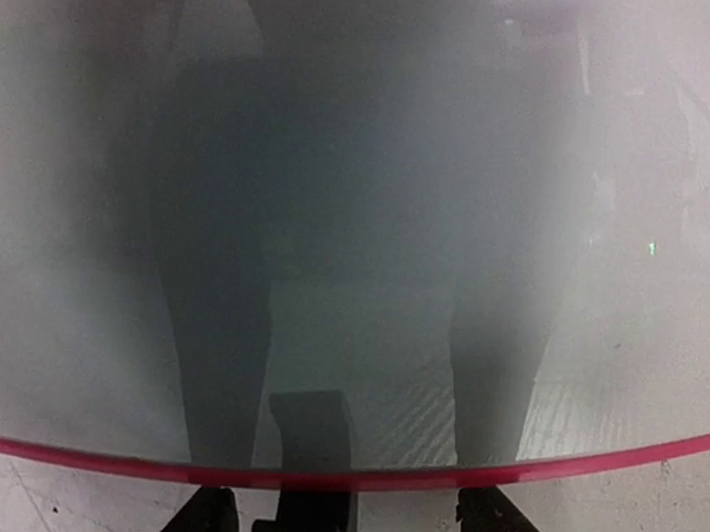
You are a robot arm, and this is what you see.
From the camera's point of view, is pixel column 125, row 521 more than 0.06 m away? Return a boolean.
True

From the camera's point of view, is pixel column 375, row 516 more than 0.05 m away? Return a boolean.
True

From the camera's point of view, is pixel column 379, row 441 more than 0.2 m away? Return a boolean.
False

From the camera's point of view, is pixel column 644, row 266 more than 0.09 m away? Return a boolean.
True

